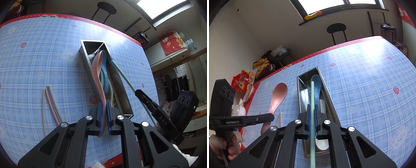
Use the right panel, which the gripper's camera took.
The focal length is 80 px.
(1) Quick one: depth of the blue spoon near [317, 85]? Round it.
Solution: 26 cm
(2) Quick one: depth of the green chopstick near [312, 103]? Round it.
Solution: 13 cm
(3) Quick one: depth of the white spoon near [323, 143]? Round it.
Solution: 15 cm
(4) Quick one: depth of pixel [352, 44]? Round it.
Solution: 35 cm
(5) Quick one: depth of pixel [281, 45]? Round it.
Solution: 95 cm
